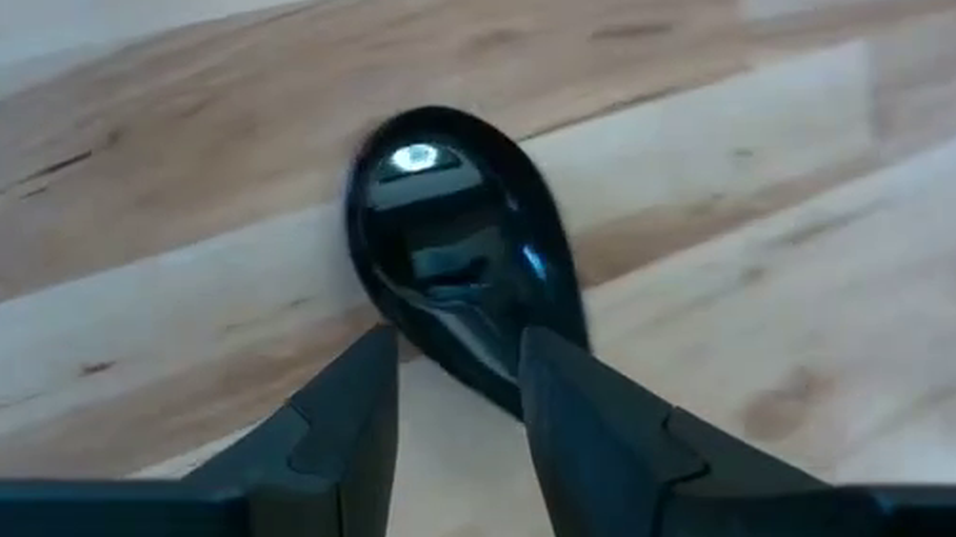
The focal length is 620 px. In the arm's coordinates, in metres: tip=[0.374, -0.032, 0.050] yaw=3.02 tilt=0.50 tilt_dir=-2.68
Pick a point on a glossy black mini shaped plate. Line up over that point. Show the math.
Glossy black mini shaped plate: at (461, 258)
Where the gripper would land: (381, 316)
Error right in the picture ≈ 0.016 m
Error up in the picture ≈ 0.015 m
Picture right, in the arm's axes = (cos(yaw), sin(yaw)) = (cos(3.02), sin(3.02)) = (-0.993, 0.121)
Picture up, in the arm's axes = (-sin(yaw), cos(yaw)) = (-0.121, -0.993)
Move = error right · picture right + error up · picture up = 0.016 · (-0.993, 0.121) + 0.015 · (-0.121, -0.993) = (-0.018, -0.013) m
New position = tip + move = (0.374, -0.032) + (-0.018, -0.013) = (0.356, -0.045) m
Length of the move = √((-0.018)² + (-0.013)²) = 0.022 m
Lined up before moving (within 0.02 m)? 0.022 ≥ 0.02, so no
